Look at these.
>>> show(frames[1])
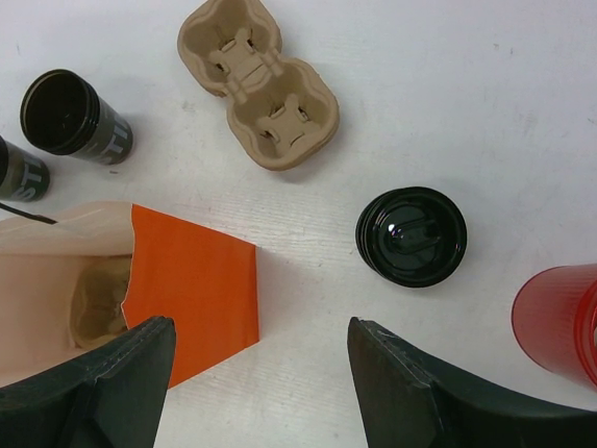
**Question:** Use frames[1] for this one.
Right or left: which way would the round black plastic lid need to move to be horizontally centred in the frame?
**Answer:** Left

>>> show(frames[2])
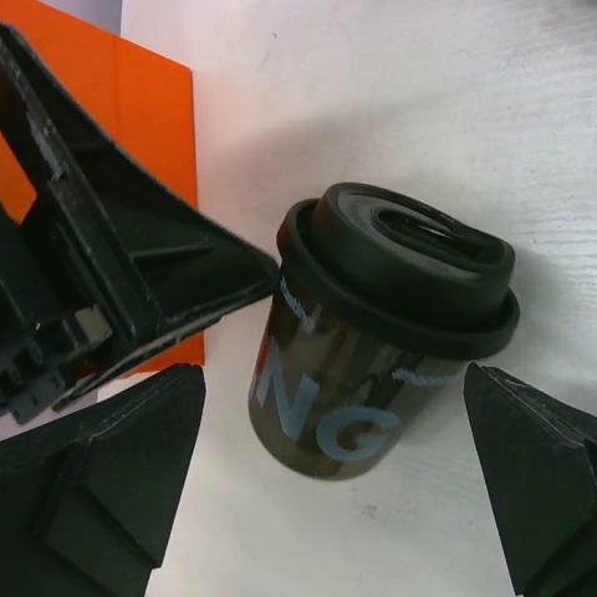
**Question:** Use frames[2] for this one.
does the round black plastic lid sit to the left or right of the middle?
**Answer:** Right

